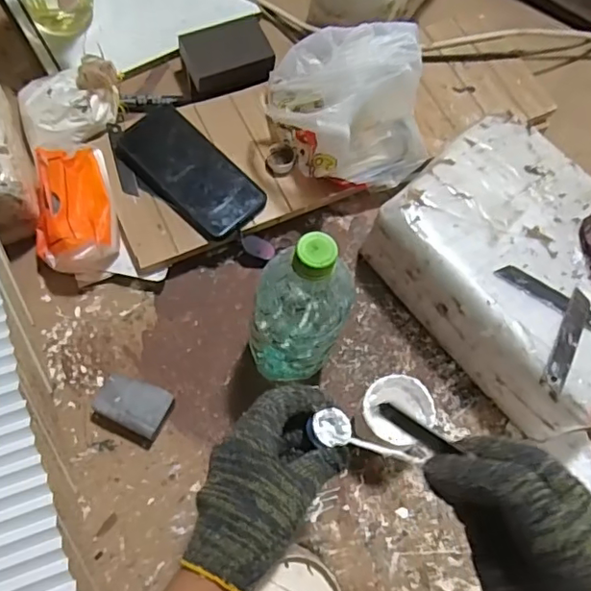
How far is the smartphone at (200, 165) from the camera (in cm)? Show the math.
Edge pixels: (135, 121), (246, 224)
Actual size across the line of sight ≈ 16.7 cm
Size in pixels = sqrt((246 - 135)^2 + (224 - 121)^2) = 151 px
Focal length ≈ 540 px
Depth = focal length * actual size / size in pixels = 540 * 16.7 / 151 = 59.7 cm
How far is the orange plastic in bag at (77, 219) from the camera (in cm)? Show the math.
Edge pixels: (76, 148), (78, 275)
Actual size across the line of sight ≈ 13.7 cm
Size in pixels = sqrt((78 - 76)^2 + (275 - 148)^2) = 127 px
Depth = focal length * actual size / size in pixels = 540 * 13.7 / 127 = 58.3 cm
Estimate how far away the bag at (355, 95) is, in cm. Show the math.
Edge pixels: (368, 23), (368, 187)
Actual size across the line of sight ≈ 17.6 cm
Size in pixels = 187 - 23 = 164 px
Depth = focal length * actual size / size in pixels = 540 * 17.6 / 164 = 58.0 cm
